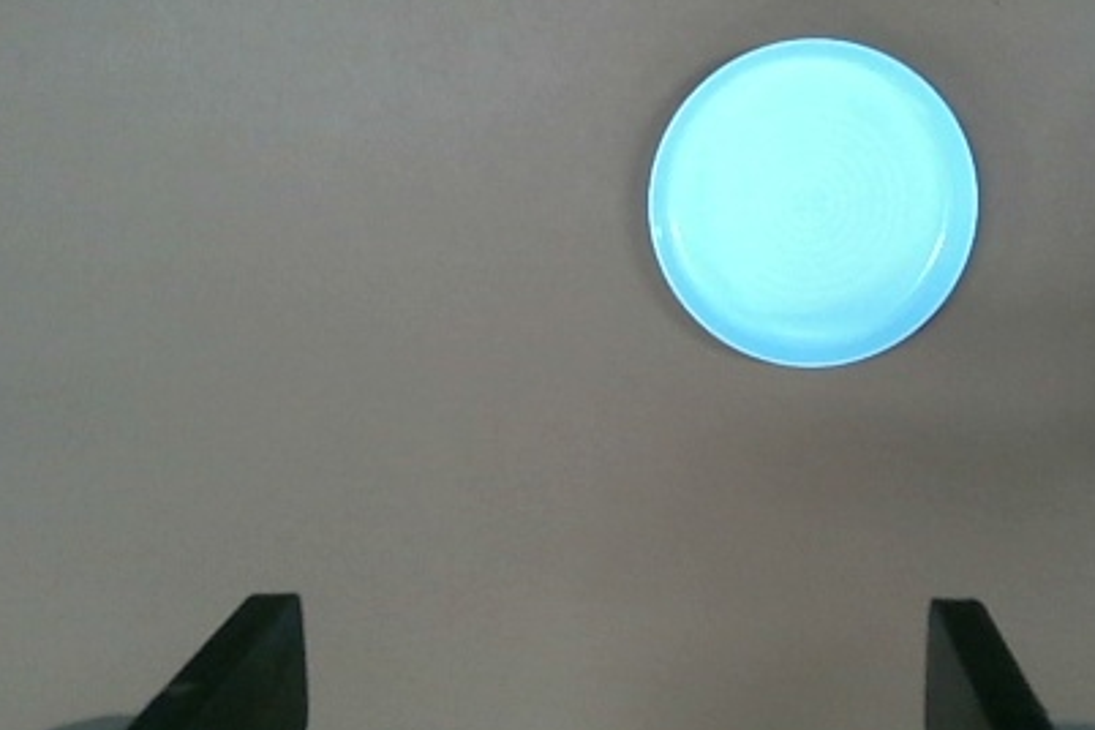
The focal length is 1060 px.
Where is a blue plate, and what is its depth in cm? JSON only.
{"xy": [815, 200], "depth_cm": 61.3}
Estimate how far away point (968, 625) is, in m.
0.139
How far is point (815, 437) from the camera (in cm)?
63.1
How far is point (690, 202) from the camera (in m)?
0.613
